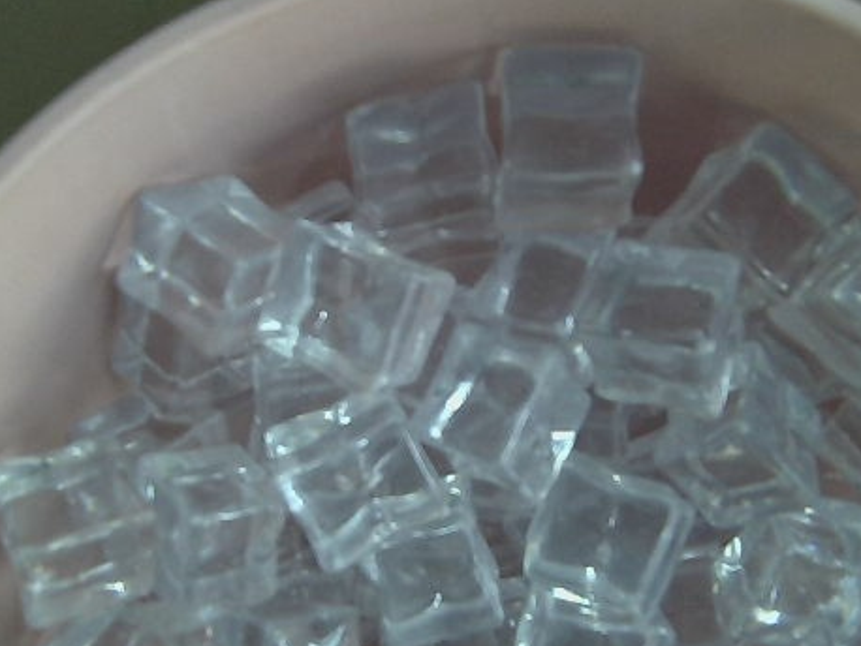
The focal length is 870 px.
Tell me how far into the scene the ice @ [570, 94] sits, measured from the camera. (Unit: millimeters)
Around 136 millimeters.
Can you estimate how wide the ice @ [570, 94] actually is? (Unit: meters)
Around 0.021 meters, I'd say.
